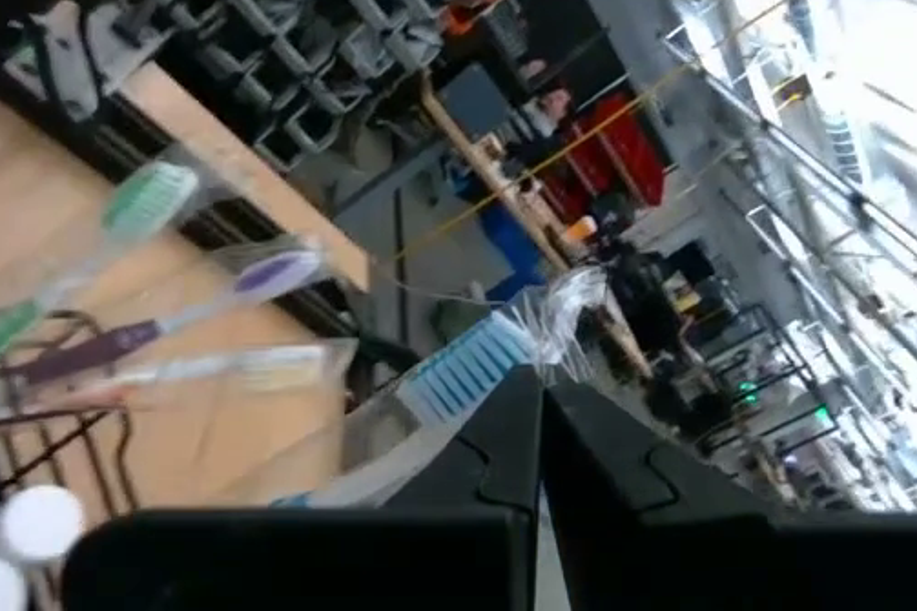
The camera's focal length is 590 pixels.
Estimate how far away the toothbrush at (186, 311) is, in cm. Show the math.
Real size ≈ 10.7 cm
Opposite edges: (22, 377), (320, 258)
Size in the image = √((320 − 22)² + (377 − 258)²) = 321 px
Depth = focal length × real size / size in the image = 590 × 10.7 / 321 = 19.7 cm
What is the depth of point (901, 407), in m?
4.196
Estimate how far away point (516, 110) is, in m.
2.104
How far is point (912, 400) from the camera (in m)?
4.137
